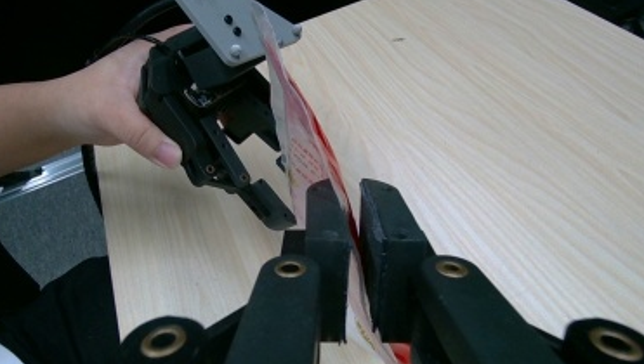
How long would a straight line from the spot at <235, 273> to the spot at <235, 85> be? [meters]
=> 0.150 m.
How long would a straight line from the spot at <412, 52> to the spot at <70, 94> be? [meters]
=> 0.353 m.
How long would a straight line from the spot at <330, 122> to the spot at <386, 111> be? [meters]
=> 0.059 m.
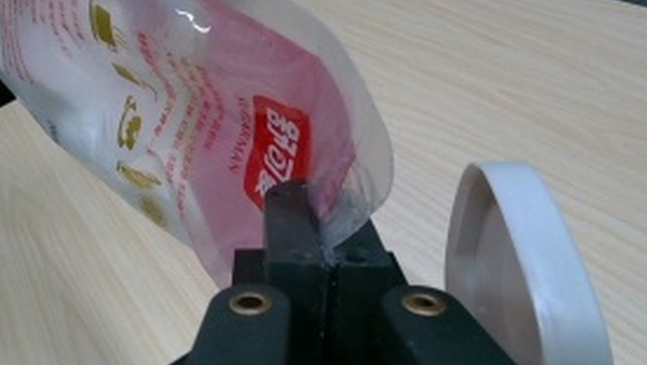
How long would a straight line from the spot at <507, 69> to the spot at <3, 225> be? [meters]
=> 0.439 m.
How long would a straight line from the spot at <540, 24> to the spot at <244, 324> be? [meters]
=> 0.493 m.
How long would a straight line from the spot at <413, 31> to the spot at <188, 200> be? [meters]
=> 0.398 m.
